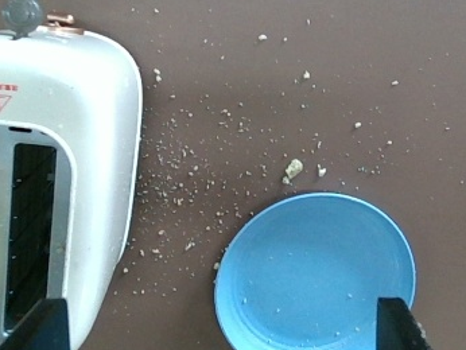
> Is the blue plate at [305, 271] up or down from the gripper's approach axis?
down
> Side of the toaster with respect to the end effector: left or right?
left
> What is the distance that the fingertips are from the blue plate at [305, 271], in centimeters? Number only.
37.1
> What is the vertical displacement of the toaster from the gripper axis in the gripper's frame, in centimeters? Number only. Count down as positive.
-6.0
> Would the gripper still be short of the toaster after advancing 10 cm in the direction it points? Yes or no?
Yes.
